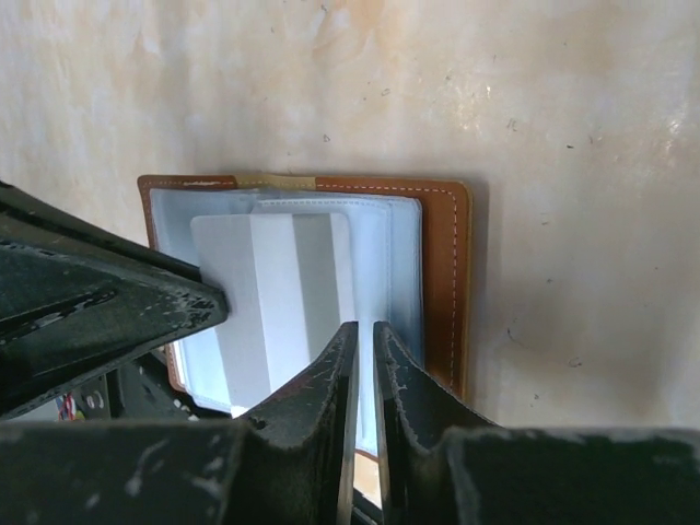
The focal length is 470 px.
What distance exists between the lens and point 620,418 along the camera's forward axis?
0.367 ft

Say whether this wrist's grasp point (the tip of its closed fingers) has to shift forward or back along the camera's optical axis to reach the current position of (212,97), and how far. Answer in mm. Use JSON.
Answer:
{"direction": "forward", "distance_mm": 50}

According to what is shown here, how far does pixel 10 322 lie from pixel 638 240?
175 mm

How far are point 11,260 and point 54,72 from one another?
0.725 feet

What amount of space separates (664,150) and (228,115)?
0.155 meters

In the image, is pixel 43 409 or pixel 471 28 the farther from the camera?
pixel 43 409

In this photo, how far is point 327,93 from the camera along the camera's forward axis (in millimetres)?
155

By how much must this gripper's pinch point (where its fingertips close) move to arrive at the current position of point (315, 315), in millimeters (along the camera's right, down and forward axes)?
(-17, -4, 12)

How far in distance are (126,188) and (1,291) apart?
14.0 centimetres

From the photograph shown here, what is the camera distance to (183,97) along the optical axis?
21.4 cm

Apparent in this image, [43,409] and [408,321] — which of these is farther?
[43,409]

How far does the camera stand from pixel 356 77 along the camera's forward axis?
14.6 centimetres

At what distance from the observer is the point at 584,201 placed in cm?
10.7

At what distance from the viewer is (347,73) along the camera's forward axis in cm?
14.8

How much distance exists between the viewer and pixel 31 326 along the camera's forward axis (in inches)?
5.84

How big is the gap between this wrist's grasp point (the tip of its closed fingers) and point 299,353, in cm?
3.1

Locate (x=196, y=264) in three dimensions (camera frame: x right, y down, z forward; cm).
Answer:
(-6.1, 0.1, 19.2)

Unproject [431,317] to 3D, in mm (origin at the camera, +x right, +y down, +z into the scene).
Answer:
(24, 16, 139)

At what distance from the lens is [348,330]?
0.132 m

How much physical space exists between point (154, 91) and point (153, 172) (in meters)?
0.040

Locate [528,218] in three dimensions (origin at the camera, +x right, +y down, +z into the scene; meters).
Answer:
(0.046, -0.011, 0.117)

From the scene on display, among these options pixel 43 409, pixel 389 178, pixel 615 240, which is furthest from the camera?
pixel 43 409

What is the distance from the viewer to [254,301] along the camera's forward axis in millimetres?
169

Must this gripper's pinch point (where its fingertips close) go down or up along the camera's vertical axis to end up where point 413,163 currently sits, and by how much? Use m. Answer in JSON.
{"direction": "up", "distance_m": 0.050}

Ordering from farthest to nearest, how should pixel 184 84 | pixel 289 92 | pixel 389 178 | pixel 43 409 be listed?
pixel 43 409 > pixel 184 84 > pixel 289 92 > pixel 389 178

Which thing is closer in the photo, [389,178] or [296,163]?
[389,178]
